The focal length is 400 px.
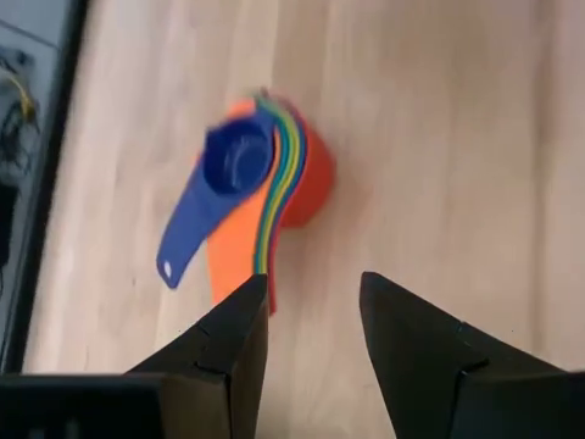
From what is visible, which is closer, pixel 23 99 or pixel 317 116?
pixel 317 116

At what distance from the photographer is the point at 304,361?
27.9 cm

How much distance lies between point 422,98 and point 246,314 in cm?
24.1

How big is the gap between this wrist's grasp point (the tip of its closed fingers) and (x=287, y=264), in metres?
0.19

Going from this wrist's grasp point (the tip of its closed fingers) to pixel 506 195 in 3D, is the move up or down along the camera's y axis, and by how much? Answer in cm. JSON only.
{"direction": "up", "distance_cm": 3.4}

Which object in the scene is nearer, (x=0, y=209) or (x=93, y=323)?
(x=93, y=323)

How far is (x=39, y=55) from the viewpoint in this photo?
8.466ft

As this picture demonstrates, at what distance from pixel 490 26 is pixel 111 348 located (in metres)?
0.41

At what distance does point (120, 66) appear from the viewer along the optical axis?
451 mm

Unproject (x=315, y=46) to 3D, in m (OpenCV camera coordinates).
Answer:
(0.018, -0.141, 0.324)

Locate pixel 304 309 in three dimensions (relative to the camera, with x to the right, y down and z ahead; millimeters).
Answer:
(8, 65, 286)

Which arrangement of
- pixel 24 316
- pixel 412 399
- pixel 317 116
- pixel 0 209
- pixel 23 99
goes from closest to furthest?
pixel 412 399 → pixel 317 116 → pixel 24 316 → pixel 0 209 → pixel 23 99

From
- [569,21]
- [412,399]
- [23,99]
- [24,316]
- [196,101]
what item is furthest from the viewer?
[23,99]

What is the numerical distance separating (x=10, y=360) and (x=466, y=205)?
500 millimetres

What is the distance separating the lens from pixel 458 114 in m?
0.26

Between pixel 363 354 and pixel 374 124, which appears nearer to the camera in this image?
pixel 363 354

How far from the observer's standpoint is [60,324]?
0.42m

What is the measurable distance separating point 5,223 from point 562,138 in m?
2.89

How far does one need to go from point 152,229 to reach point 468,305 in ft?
0.92

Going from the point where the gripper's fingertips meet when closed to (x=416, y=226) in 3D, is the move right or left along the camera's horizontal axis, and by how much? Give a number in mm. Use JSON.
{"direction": "right", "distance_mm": 73}

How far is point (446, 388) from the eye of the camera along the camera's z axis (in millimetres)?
62

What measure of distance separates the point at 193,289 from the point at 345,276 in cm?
14.1

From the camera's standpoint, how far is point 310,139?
10.16 inches

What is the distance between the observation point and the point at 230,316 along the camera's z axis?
75 millimetres

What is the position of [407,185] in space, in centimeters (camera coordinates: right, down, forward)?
(7.7, -2.2, 26.6)

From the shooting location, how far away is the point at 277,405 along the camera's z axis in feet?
0.93

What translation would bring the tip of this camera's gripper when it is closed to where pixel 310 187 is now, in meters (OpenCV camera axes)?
(0.005, -0.042, 0.163)
